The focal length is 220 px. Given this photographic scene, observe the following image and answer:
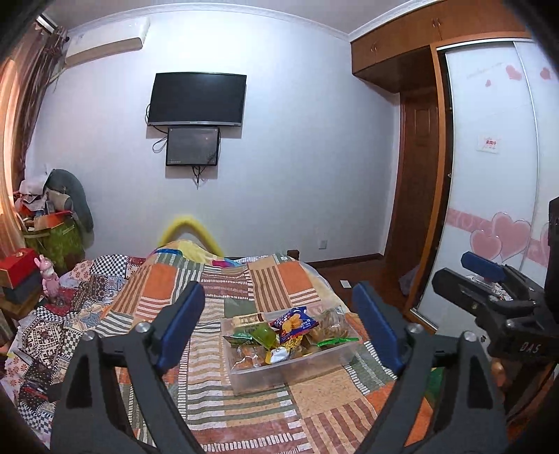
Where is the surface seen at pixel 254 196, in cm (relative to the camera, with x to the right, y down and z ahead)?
(-21.6, -24.7, 176.2)

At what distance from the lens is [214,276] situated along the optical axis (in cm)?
81.8

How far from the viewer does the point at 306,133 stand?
1.758 m

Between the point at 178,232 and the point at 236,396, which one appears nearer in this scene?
the point at 236,396

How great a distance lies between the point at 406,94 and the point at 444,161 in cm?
143.0

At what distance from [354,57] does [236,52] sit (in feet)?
3.974

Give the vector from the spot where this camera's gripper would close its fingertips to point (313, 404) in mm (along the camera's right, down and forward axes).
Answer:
(59, 281, 148)

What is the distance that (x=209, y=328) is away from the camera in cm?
51.3

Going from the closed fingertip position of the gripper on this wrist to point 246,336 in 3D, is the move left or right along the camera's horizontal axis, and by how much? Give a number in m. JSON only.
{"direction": "left", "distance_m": 0.065}

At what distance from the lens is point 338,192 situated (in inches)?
80.13

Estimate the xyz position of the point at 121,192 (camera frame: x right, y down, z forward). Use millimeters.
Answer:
(-1264, -270, 1349)

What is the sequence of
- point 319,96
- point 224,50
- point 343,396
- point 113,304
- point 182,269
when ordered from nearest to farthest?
point 343,396, point 113,304, point 182,269, point 224,50, point 319,96

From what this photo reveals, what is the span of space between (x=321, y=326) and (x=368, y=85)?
2408mm

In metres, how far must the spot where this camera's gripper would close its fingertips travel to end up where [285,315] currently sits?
0.337

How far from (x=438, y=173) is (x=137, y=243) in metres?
2.282

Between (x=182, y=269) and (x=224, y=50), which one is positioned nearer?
(x=182, y=269)

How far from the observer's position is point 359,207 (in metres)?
2.177

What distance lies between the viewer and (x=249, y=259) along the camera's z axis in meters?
1.127

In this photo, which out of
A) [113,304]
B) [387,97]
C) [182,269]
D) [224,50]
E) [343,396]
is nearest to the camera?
[343,396]

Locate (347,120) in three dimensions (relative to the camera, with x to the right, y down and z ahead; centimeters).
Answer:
(65.8, -103.5, 185.4)

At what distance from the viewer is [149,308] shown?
1.948 feet

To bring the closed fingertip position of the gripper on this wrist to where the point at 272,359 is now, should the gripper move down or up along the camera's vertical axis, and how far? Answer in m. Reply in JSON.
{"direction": "down", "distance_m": 0.195}

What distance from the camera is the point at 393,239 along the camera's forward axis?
223.4 centimetres

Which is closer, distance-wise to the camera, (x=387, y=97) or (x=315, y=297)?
(x=315, y=297)

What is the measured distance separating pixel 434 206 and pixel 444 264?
38.4 cm

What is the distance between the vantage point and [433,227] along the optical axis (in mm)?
1128

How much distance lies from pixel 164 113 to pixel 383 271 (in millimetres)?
2539
